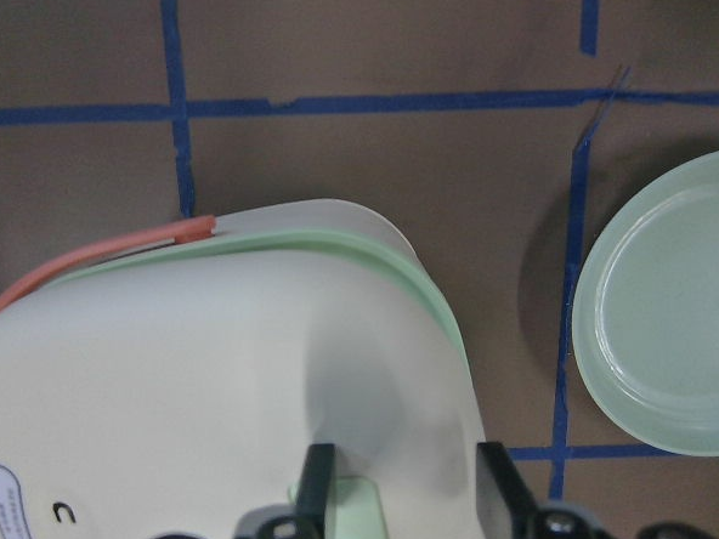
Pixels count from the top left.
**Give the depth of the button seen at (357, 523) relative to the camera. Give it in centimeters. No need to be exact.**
16

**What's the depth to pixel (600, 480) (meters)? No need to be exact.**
0.40

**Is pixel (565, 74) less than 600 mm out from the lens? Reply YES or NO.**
YES

